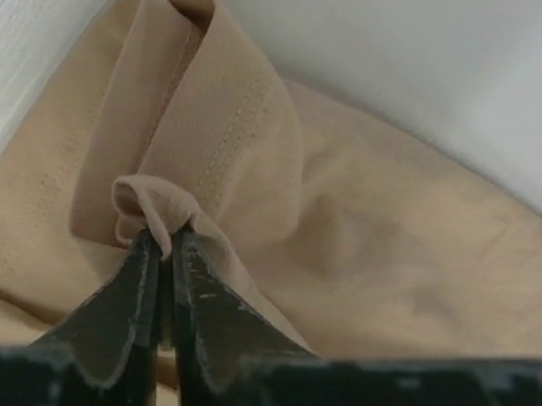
Query: Which is further into the scene, the tan t-shirt near (405,253) or point (3,86)? Not visible? Then just say absent.
Result: tan t-shirt near (405,253)
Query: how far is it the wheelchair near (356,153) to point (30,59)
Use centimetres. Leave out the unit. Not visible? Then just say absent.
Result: absent
Query: Straight-line distance, point (511,143) to point (285,170), in centimetres? Leave out the unit.
Result: 9.9
Query: From this vantage point, how far off is point (470,103), in centimetres? Leave out the unit.
Result: 23.2
